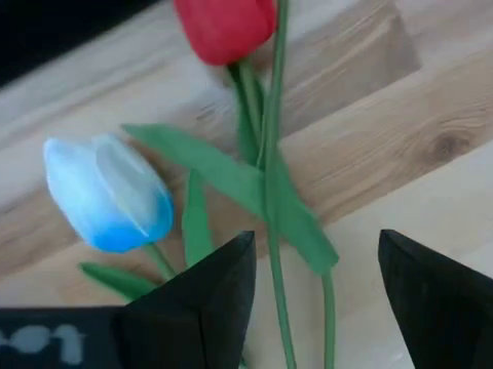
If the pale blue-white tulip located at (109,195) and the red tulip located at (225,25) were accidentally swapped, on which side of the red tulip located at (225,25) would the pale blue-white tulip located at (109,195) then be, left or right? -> right
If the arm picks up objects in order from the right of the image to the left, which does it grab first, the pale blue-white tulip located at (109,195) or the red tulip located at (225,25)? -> the red tulip
